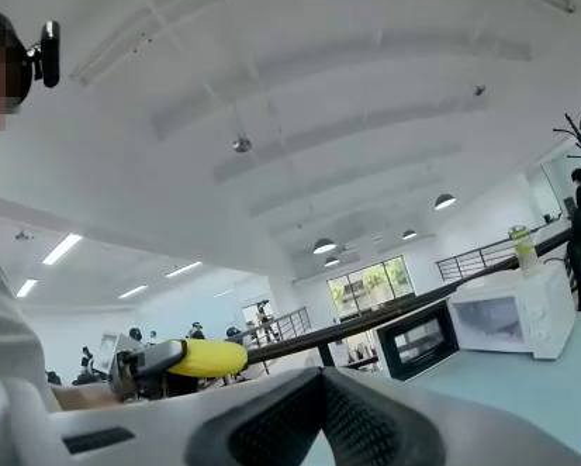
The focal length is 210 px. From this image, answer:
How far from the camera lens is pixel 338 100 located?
2737 mm

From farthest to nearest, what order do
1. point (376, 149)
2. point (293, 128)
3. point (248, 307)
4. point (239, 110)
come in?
1. point (248, 307)
2. point (376, 149)
3. point (293, 128)
4. point (239, 110)

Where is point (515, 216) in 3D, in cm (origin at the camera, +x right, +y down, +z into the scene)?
(477.7, -52.9, 309.8)

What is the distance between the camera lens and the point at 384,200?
5569 millimetres

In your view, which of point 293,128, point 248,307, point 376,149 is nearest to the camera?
point 293,128

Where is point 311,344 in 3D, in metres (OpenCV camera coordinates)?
(0.095, 0.565, 0.992)

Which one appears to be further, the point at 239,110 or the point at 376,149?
the point at 376,149

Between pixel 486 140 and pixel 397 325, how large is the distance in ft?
17.312

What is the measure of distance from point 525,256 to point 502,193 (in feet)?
16.646

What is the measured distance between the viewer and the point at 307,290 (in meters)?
7.369

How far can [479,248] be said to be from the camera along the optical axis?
14.587 ft

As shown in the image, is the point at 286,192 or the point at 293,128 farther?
the point at 286,192

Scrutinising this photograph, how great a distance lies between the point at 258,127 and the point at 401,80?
2133mm

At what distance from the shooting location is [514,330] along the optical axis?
18.39 inches

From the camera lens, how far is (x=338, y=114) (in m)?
2.998

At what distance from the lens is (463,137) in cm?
370.0

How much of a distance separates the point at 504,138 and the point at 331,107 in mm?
3627

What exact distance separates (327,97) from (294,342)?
2950 mm

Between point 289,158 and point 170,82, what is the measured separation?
213.9 centimetres

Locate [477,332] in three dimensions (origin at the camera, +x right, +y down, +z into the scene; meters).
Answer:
(0.762, 0.402, 0.610)

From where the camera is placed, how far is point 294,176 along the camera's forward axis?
13.756 feet

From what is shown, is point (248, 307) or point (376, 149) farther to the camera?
point (248, 307)

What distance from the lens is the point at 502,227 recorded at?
3.532 metres
